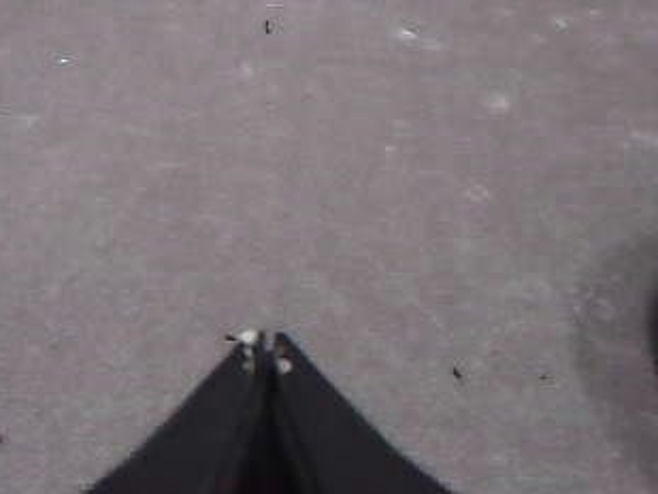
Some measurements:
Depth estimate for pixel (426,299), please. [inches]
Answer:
13.4
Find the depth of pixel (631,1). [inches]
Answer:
23.9
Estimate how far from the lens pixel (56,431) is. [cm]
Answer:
27.0
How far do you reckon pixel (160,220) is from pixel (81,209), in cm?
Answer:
2.9
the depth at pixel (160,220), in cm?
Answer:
35.5
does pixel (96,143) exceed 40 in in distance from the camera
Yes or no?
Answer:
No.
